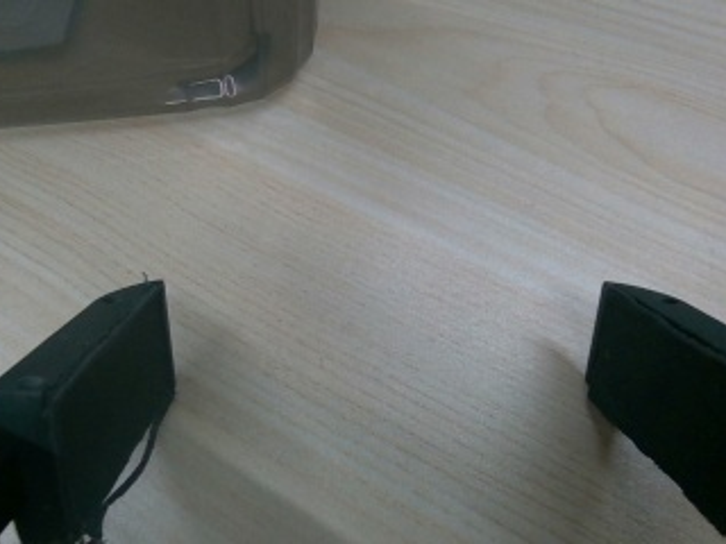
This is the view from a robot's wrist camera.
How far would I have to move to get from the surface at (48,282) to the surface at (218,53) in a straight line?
83 millimetres
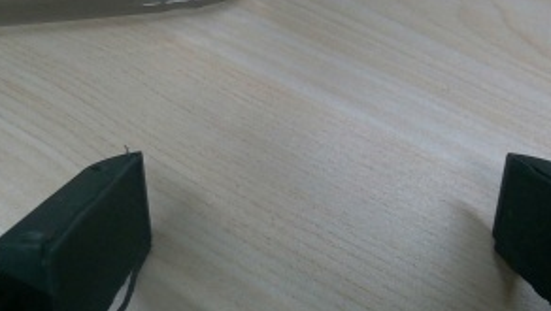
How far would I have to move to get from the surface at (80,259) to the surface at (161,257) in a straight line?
38 millimetres
